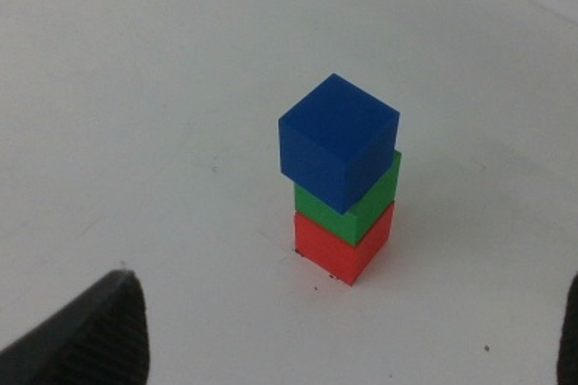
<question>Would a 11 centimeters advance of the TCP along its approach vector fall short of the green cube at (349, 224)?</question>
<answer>yes</answer>
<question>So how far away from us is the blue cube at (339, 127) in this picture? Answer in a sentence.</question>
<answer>Seen from the camera, the blue cube at (339, 127) lies at a depth of 37.3 centimeters.</answer>
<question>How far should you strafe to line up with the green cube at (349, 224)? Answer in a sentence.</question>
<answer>With respect to the gripper tips, the lateral displacement of the green cube at (349, 224) is 1.4 centimeters right.</answer>
